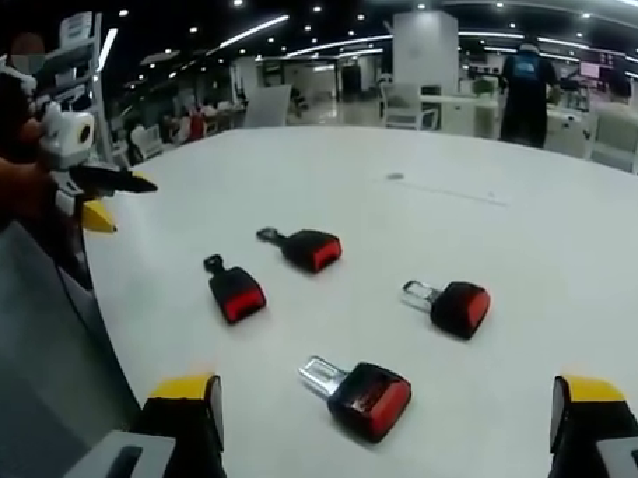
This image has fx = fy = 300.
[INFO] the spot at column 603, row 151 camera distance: 153 centimeters.
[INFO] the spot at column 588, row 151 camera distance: 168 centimeters.
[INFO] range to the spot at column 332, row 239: 38 centimeters.
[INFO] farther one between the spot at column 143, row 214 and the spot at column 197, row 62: The spot at column 197, row 62.
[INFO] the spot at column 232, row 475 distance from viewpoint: 16 centimeters.
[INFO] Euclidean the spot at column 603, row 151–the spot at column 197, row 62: 723 centimeters.
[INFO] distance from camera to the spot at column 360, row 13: 471 centimeters.
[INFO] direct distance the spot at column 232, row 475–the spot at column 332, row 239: 29 centimeters.
